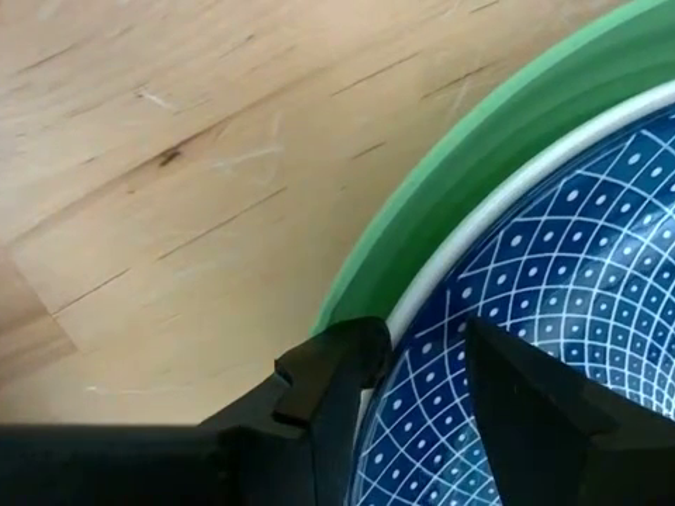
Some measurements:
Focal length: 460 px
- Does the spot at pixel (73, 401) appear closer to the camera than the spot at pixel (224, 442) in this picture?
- No.
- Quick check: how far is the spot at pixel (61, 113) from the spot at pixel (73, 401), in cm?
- 8.0 centimetres.
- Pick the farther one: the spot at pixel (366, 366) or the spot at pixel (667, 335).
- The spot at pixel (667, 335).
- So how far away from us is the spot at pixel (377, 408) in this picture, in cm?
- 11.9 centimetres.
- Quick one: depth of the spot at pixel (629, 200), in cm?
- 11.7 centimetres.
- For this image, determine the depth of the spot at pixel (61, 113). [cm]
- 10.9 centimetres.
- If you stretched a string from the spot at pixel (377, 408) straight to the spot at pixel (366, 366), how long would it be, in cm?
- 2.6 centimetres.
